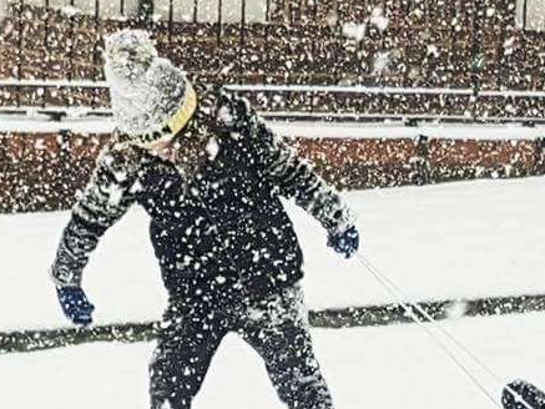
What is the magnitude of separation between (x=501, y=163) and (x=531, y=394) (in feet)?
23.8

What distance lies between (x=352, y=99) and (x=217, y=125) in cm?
741

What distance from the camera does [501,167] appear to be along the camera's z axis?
14342 millimetres

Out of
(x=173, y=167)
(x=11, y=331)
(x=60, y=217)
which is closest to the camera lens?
(x=173, y=167)

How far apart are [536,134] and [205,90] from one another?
7511 mm

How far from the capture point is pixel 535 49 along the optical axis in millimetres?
14832

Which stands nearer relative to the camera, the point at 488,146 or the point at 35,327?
the point at 35,327

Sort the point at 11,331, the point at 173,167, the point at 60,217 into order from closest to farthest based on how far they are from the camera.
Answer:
1. the point at 173,167
2. the point at 11,331
3. the point at 60,217

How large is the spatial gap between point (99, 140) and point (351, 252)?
22.2ft

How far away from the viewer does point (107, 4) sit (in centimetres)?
1404

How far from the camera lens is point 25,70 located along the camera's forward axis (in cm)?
1407

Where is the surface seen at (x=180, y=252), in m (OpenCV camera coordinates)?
(-0.29, 0.15, 6.95)

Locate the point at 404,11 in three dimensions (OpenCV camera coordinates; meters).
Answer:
(0.88, -1.28, 14.58)

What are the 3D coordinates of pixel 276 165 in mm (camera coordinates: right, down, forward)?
(12, -124, 6967)

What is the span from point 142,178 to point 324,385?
0.91 m

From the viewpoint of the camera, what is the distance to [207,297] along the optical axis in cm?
696

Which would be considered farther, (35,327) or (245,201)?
(35,327)

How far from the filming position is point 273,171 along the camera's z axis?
6.97m

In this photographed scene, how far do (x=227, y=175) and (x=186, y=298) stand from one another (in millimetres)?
416

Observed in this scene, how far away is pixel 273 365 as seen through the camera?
7.05 m

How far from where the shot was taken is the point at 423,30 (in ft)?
47.9

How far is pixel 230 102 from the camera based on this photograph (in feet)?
22.7

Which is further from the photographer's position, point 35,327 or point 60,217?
point 60,217
